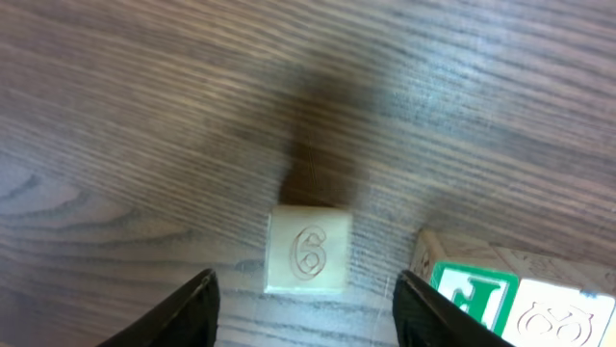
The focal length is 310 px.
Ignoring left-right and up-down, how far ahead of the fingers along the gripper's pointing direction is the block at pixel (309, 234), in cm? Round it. 3
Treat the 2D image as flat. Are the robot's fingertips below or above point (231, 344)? above
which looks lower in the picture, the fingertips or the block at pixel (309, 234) the fingertips
